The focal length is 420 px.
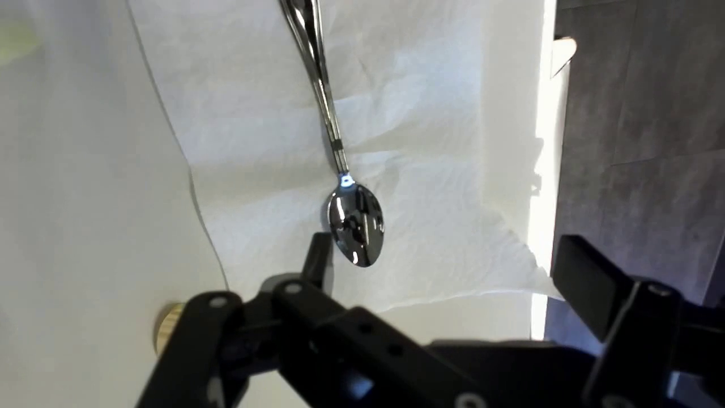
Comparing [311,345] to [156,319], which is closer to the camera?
[311,345]

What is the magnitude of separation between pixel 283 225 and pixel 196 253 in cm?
6.1

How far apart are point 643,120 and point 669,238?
1.497 feet

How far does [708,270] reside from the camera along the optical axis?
147.0 cm

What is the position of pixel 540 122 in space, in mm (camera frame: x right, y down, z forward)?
(110, -52, 260)

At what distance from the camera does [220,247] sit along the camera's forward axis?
272mm

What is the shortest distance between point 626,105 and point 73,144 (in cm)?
133.1

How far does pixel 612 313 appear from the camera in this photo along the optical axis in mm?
126

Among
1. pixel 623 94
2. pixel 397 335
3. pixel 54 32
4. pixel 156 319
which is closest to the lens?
pixel 397 335

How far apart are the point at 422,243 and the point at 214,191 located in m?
0.141

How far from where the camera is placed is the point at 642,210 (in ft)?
4.382

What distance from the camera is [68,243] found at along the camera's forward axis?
26.2cm

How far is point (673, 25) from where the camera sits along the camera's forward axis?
3.602ft

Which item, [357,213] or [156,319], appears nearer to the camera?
[357,213]

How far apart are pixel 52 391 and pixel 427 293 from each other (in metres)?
0.288

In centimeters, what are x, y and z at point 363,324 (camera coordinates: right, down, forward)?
(0.0, 2.6, 9.3)

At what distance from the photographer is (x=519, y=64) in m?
0.243

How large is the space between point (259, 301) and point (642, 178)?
1.468m

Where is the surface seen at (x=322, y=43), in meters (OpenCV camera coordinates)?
(-0.023, -0.088, 0.225)

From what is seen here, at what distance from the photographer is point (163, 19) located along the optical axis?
213 millimetres

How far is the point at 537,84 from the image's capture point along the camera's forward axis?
0.249 metres

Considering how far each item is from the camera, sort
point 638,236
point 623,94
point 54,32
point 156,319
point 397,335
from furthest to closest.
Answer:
1. point 638,236
2. point 623,94
3. point 156,319
4. point 54,32
5. point 397,335

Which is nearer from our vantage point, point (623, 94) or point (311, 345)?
point (311, 345)
